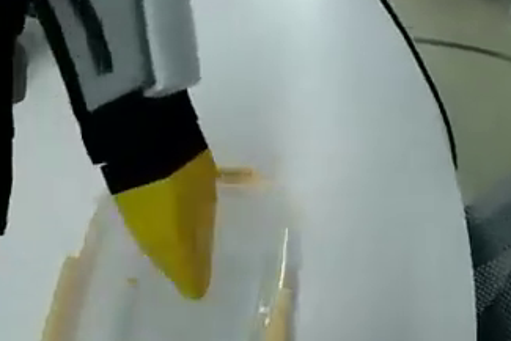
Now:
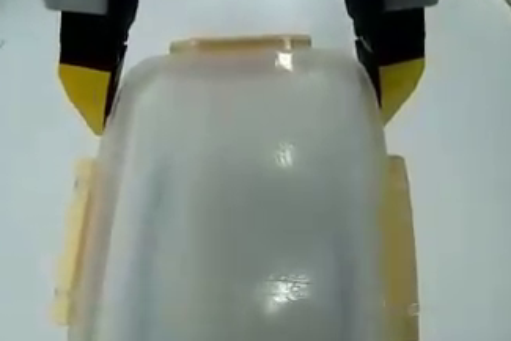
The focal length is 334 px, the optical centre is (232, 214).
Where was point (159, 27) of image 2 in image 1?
[18, 234]
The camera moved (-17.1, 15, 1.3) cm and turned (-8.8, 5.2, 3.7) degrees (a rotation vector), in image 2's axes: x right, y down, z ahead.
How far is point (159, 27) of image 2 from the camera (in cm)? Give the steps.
In image 1: (18, 234)
Lens distortion: too large to triangulate
Estimated depth ≈ 24.4 cm
